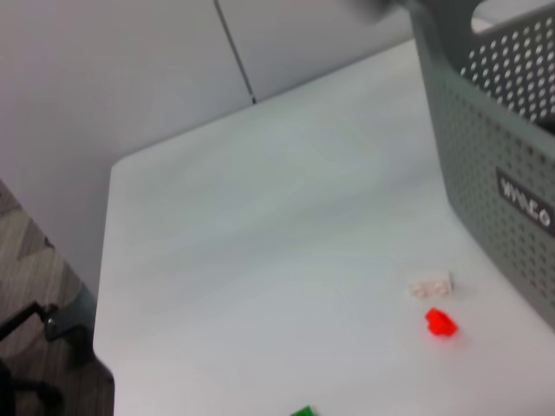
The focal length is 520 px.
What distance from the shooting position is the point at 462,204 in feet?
1.394

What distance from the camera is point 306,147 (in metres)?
0.645

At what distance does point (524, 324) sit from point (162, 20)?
577mm

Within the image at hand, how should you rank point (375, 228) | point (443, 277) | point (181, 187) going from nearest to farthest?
point (443, 277)
point (375, 228)
point (181, 187)

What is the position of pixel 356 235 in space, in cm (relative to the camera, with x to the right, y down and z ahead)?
(6.9, 2.3, 48.8)

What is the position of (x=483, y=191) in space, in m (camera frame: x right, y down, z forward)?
(0.137, -0.013, 0.362)

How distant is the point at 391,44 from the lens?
0.797 meters

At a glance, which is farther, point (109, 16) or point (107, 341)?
point (109, 16)

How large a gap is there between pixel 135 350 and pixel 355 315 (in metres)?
0.200

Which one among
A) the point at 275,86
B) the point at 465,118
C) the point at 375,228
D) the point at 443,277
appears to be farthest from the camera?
the point at 275,86

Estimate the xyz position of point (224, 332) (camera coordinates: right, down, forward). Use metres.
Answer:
(-0.050, 0.104, 0.448)

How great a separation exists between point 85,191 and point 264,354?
0.516m

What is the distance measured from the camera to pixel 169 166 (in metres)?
0.726

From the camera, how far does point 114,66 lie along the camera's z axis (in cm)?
72.3

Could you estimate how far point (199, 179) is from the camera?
26.34 inches

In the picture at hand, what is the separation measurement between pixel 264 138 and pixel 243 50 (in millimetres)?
145

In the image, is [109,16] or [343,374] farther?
[109,16]

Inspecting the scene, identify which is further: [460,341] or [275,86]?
[275,86]

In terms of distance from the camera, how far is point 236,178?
64.2 centimetres

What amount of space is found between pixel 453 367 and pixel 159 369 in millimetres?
234

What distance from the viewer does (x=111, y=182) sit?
749 mm

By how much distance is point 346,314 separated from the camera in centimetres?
41.9

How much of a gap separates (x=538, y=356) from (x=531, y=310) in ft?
0.122
